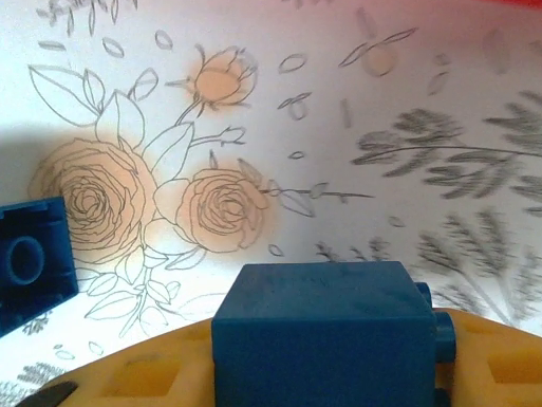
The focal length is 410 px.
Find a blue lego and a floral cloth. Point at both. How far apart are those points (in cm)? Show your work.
Blue lego: pixel (31, 261), depth ≈ 11.4 cm
Floral cloth: pixel (223, 113), depth ≈ 12.5 cm
Gap in the image plane ≈ 6.7 cm
Depth gap = 12.5 − 11.4 = 1.1 cm
Straight-line distance = √(gap in the image plane² + depth gap²) = √(6.7² + 1.1²) = 6.8 cm
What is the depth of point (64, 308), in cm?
12.9
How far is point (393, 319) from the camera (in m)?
0.07
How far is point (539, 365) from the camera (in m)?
0.07
